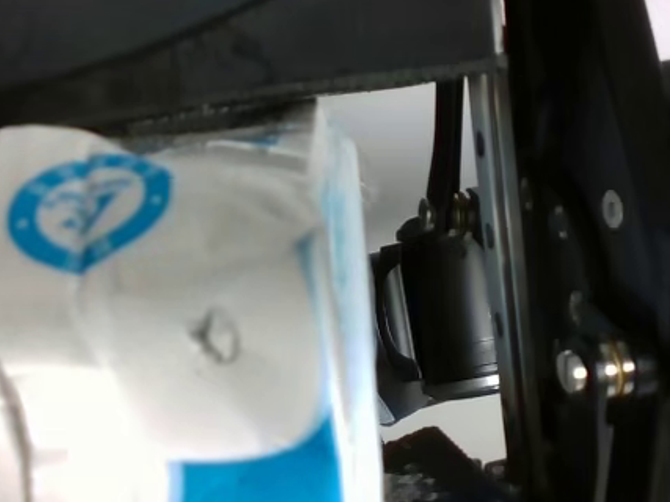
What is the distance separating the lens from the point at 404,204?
80.0cm

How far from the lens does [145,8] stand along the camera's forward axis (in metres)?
0.53

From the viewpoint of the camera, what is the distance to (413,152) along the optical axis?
793mm

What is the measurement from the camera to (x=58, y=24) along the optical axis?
467 mm

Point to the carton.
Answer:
(137, 396)

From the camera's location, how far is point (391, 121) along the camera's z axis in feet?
2.54
